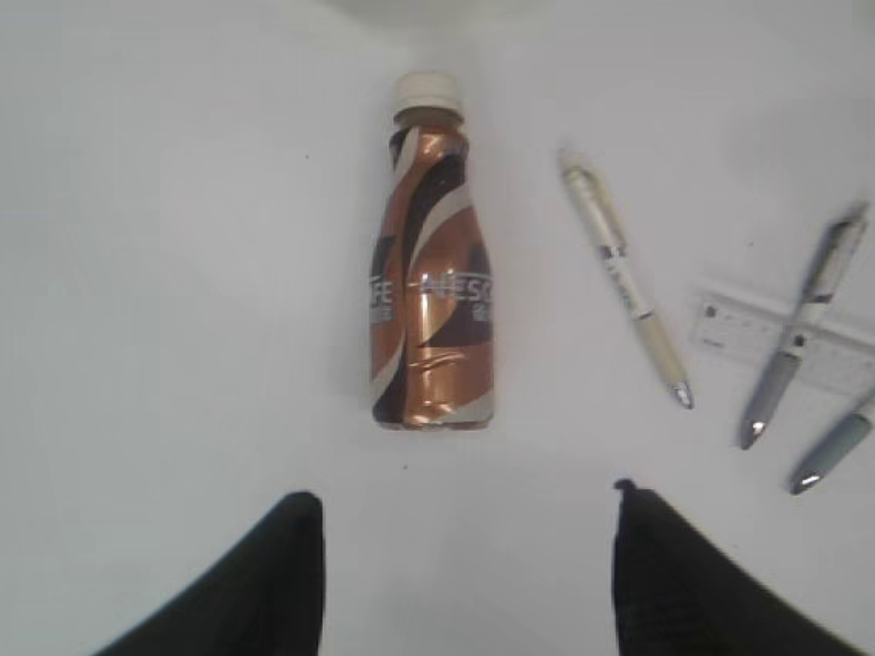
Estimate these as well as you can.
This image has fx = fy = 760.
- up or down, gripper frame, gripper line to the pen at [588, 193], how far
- up 0.7 cm
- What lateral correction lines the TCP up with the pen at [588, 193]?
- right 6.2 cm
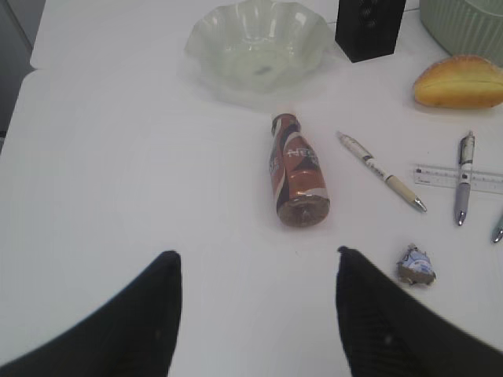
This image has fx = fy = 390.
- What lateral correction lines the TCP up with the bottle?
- right 4.5 cm
